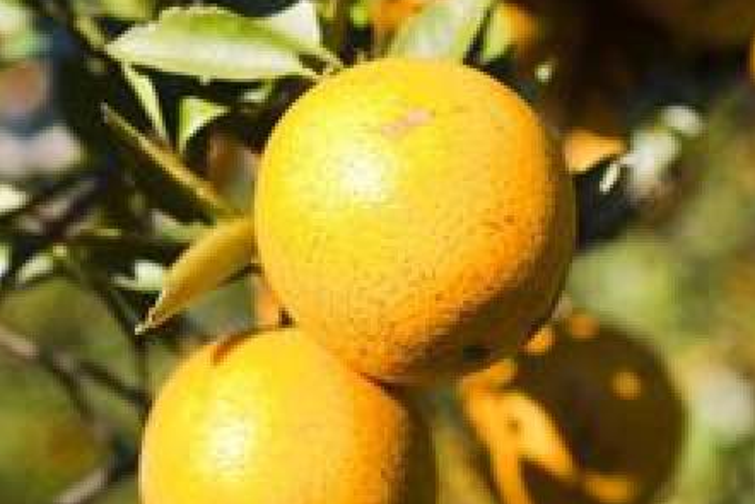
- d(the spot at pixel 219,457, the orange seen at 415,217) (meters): 0.084
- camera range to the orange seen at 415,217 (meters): 0.418
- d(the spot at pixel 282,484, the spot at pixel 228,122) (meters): 0.126
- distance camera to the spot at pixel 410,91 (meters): 0.431
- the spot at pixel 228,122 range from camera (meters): 0.529
